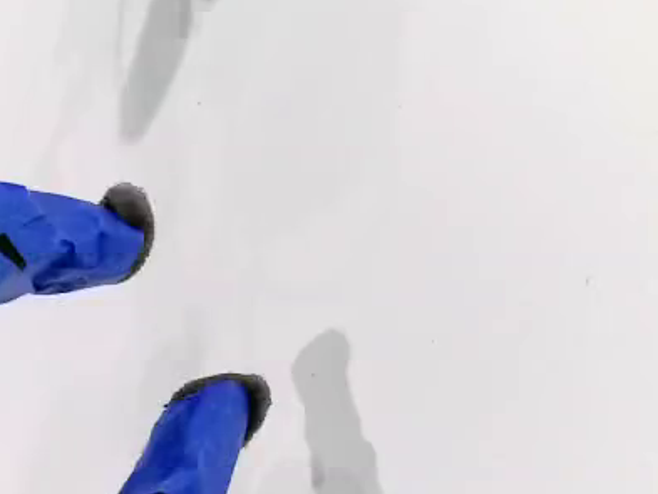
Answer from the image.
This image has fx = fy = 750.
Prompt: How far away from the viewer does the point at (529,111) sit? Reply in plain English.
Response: Around 0.131 m.

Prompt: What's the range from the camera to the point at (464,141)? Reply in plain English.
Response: I'd estimate 0.140 m.

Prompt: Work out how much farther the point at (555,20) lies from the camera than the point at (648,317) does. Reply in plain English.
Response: 0.021 m more distance.

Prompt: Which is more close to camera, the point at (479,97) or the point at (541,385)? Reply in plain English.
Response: The point at (541,385) is closest.

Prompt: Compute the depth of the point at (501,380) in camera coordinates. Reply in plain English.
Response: Approximately 0.125 m.

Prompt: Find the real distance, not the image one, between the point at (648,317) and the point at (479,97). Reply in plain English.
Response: The distance is about 0.051 m.

